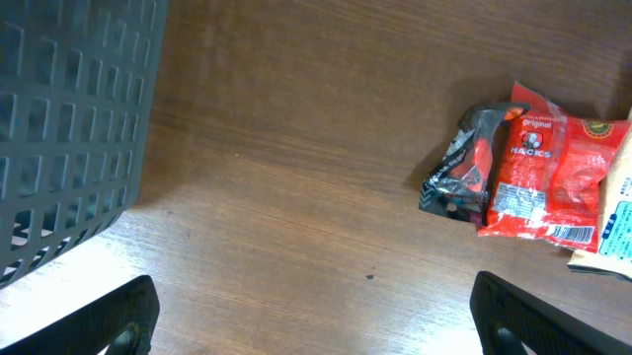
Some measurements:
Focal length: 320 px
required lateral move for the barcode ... Right
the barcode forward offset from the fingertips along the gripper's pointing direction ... 19.3 cm
